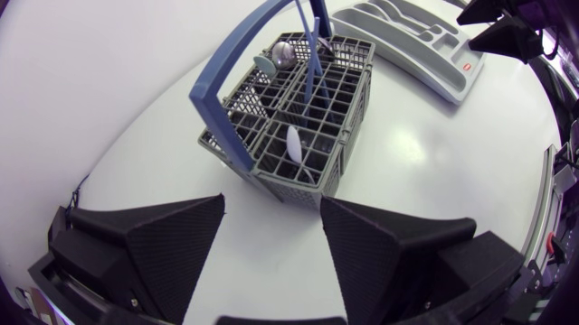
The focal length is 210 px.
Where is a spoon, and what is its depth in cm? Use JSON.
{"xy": [282, 52], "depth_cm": 22.5}
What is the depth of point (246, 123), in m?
0.213
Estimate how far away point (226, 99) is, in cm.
23.5
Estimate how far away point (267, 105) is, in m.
0.225
